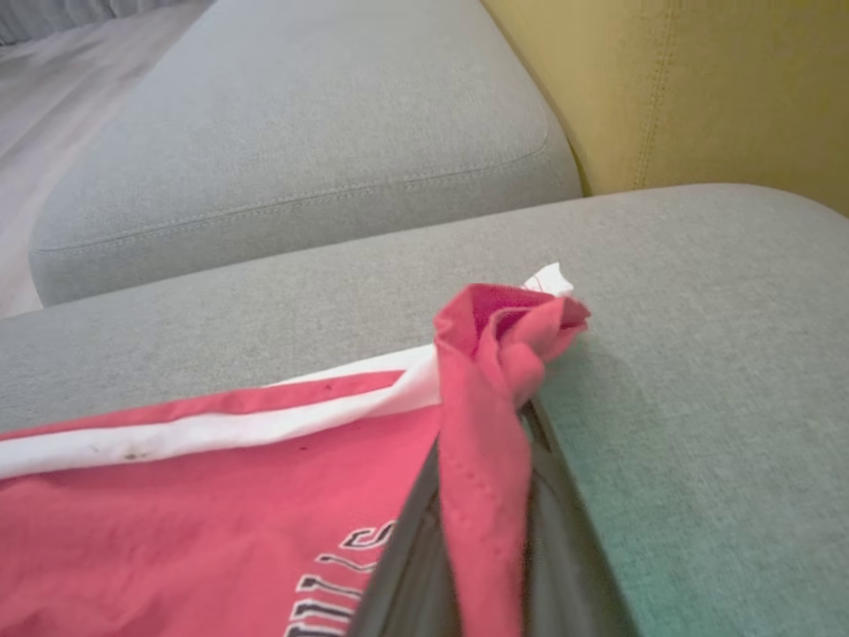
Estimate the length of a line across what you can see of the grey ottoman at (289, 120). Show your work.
Physical size ≈ 47.9 cm
Edge pixels: (78, 164), (526, 72)
Size in the image = √((526 - 78)² + (164 - 72)²) = 457 px
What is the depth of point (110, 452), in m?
0.147
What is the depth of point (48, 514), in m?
0.135
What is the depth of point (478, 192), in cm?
40.0
